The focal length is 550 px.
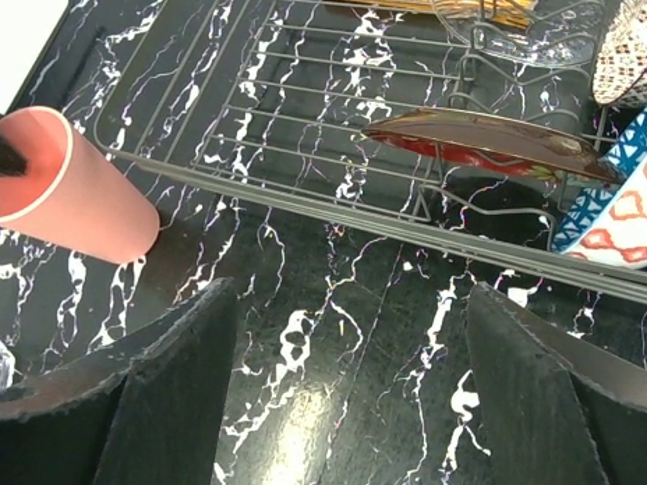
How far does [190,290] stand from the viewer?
446 mm

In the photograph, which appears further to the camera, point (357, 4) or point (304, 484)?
point (357, 4)

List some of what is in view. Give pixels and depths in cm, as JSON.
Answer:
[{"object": "red floral bowl", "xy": [487, 142], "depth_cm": 26.7}, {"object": "dish rack", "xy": [321, 199], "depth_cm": 44.0}, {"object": "pink cup", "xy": [62, 191], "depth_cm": 36.0}]

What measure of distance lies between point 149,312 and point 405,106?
26.8 cm

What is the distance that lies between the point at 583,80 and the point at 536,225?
0.128 metres

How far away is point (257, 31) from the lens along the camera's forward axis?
528mm

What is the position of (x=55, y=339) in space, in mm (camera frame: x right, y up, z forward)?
(-224, -81, 469)

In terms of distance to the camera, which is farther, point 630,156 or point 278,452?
point 278,452

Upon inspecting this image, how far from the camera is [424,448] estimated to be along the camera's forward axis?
1.156ft

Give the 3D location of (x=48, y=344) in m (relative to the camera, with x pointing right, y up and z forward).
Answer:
(-0.229, -0.085, 0.469)

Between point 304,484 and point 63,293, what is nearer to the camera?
point 304,484

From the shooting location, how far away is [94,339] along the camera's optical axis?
0.457m

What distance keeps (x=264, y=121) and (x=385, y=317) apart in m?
0.211

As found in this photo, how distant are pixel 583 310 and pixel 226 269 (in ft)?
0.873

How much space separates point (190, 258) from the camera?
457 mm

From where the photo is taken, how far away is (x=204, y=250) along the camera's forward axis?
456 millimetres

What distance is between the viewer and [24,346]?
476 millimetres

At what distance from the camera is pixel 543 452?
0.087 m
